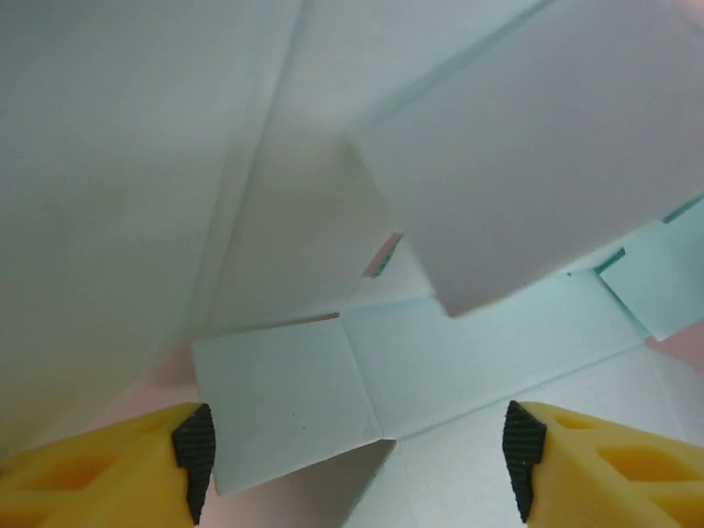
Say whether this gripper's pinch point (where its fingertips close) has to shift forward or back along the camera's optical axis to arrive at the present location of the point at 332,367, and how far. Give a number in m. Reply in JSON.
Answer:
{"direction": "forward", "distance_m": 0.023}

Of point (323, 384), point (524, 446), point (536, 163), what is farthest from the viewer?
point (323, 384)

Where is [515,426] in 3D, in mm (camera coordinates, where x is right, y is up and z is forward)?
(34, -34, 89)

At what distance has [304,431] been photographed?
107 millimetres

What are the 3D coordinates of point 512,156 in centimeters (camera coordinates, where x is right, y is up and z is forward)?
(2.2, 1.5, 6.1)

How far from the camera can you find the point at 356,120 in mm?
67

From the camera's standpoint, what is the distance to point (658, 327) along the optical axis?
0.616 ft

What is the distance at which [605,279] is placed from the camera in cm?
20.0

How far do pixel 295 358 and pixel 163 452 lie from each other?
0.04m

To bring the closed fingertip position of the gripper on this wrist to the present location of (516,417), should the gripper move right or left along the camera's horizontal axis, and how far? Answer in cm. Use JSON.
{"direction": "right", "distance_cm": 3.2}

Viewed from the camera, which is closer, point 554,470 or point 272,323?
point 554,470

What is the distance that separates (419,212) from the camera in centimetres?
6.4

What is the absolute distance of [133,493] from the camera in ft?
0.21

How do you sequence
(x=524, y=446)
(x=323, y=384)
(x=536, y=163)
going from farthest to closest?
(x=323, y=384)
(x=524, y=446)
(x=536, y=163)

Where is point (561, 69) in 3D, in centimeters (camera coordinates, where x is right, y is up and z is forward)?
(2.9, 2.7, 6.0)

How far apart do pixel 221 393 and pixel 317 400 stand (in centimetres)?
2.4

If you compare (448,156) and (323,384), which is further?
(323,384)

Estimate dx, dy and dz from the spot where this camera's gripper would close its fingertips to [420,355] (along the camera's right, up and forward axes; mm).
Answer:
(19, 7, 38)

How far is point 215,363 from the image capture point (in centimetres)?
10.4

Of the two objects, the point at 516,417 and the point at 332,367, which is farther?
the point at 332,367

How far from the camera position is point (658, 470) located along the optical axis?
68 mm

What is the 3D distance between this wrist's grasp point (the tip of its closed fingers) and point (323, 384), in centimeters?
2.3

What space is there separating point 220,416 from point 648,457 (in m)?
0.08

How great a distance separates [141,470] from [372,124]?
2.53 inches

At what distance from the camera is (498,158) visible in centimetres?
6.1

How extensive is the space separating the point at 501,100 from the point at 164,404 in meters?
0.11

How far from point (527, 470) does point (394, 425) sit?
1.64 inches
